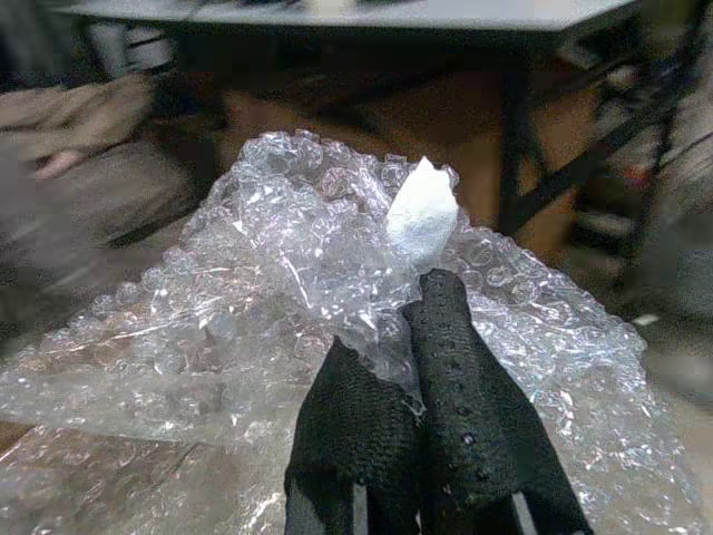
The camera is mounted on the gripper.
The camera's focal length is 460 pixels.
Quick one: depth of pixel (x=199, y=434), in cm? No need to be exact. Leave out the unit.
11
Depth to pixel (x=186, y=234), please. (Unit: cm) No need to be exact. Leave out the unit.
11
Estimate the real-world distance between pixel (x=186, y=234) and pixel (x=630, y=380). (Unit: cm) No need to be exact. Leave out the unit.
11
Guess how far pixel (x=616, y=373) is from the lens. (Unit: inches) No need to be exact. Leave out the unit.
4
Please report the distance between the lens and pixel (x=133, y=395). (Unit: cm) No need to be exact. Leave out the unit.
10
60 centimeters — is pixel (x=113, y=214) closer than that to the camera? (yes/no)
no
